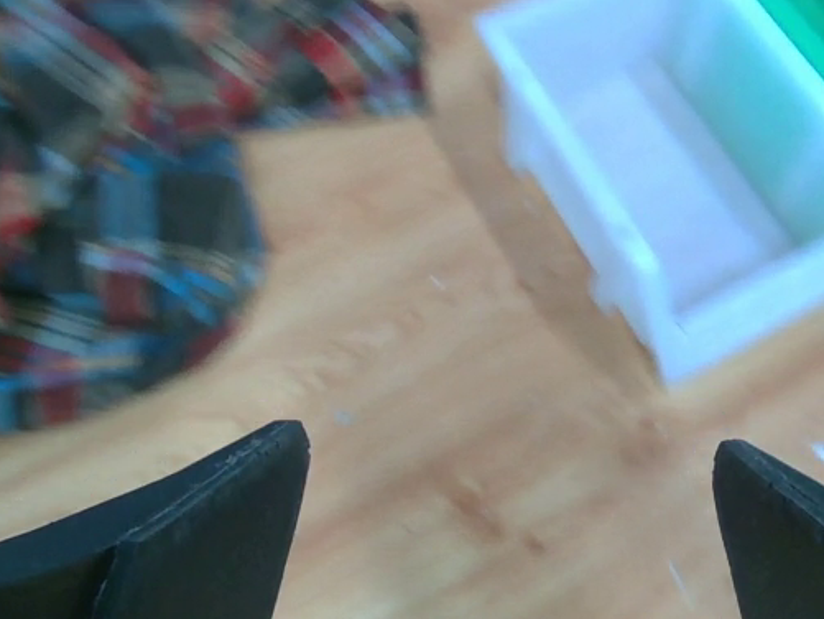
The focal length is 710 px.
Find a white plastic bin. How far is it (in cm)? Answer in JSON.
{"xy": [694, 150], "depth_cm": 38.7}
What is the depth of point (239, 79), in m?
0.389
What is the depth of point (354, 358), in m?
0.354
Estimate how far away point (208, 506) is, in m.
0.103
